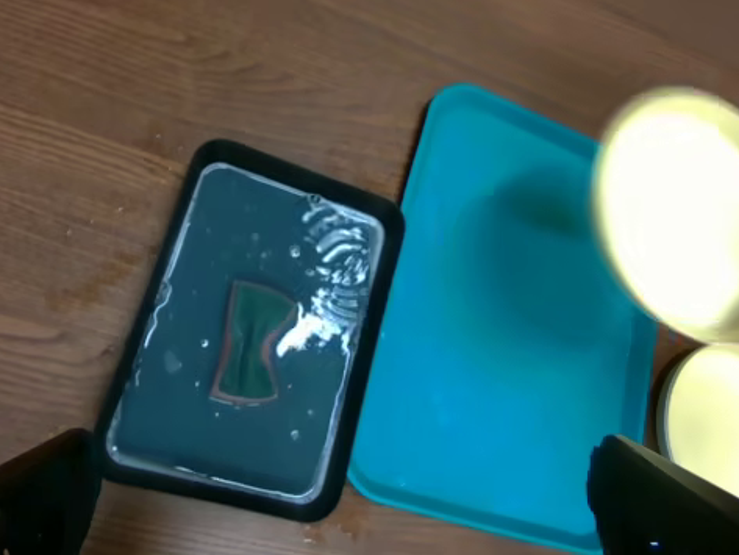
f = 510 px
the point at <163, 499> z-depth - 37.8 cm.
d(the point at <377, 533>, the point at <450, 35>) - 50.0 cm.
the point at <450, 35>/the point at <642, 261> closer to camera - The point at <642, 261>.
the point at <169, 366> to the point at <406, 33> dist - 40.6 cm.
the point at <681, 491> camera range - 7.4 cm.
